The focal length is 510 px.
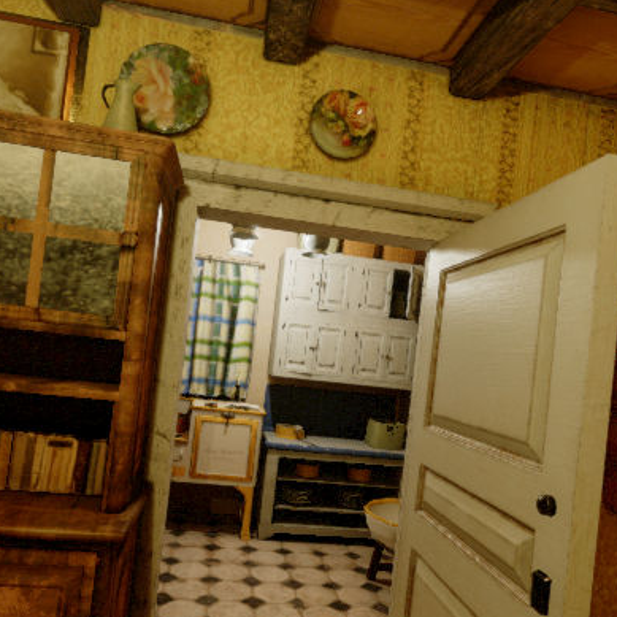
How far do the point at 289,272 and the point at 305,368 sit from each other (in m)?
0.85

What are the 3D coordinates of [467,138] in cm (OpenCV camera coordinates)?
(72, -77, 242)

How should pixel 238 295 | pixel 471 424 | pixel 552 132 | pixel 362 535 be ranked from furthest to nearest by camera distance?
pixel 238 295 > pixel 362 535 > pixel 552 132 > pixel 471 424

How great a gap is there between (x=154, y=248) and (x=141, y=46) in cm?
103

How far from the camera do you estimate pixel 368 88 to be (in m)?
2.36

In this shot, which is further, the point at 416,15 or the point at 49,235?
the point at 416,15

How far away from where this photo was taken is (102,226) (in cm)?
168

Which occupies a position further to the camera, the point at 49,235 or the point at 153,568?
the point at 153,568

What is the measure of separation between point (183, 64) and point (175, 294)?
0.96 meters

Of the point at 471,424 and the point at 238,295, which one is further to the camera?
the point at 238,295

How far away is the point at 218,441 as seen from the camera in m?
4.03

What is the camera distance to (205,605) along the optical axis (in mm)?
2886

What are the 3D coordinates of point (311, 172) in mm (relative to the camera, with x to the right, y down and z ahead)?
(11, -588, 2286)

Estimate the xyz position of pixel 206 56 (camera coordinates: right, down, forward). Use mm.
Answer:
(-437, -1064, 2253)

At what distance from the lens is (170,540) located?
3.82 meters

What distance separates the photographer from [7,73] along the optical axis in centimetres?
210

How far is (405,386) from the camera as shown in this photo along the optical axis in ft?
14.8

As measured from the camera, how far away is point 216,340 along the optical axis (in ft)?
15.2

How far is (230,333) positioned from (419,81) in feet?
9.46

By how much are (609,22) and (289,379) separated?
3.54 metres

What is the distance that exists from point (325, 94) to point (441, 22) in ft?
1.72

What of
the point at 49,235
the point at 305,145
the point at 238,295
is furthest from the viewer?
the point at 238,295

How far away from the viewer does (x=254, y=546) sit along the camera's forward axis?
3892mm
